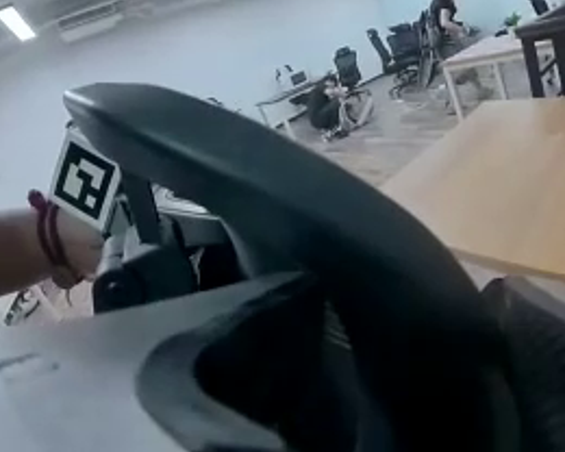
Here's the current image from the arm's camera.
1. Distance from camera: which is greater, the spot at (487,135) or the spot at (440,105)? Answer in JSON.
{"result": "spot at (440,105)"}
2. Distance from camera: which is greater, the spot at (153,53) or the spot at (503,264)? Answer in JSON.
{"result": "spot at (153,53)"}
3. Distance from camera: which is greater, the spot at (557,264) or the spot at (151,64)? Answer in JSON.
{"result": "spot at (151,64)"}
4. What's the camera depth reading for the spot at (181,77) in m? Answer in JSON.
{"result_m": 5.59}
5. How far do you reckon the spot at (503,264) is from the spot at (153,53) in m? Answer in JSON.
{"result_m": 6.25}
